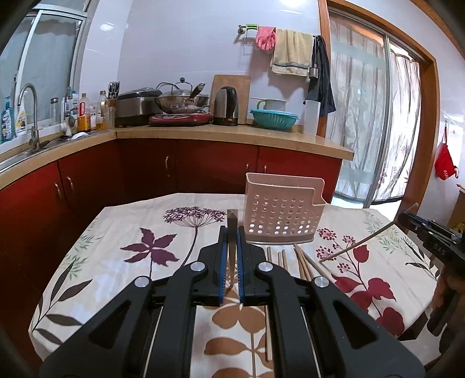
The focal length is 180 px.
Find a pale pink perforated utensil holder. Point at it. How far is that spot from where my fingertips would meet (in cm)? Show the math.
Where the fingertips would meet: pixel (231, 234), depth ≈ 13.1 cm
Pale pink perforated utensil holder: pixel (283, 214), depth ≈ 35.8 cm
Forward = object depth − fingertip depth = 35.8 − 13.1 = 22.7 cm
Right of the fingertips ≈ 10.8 cm
Down from the fingertips ≈ 2.0 cm
Total distance = √(forward² + right² + down²) = √(22.7² + 10.8² + 2.0²) = 25.2 cm
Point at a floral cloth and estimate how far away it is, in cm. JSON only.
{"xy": [131, 256], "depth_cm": 31.1}
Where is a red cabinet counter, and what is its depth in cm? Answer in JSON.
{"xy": [203, 137], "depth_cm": 70.1}
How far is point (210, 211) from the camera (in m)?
0.51
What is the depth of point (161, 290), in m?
0.06
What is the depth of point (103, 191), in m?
0.72
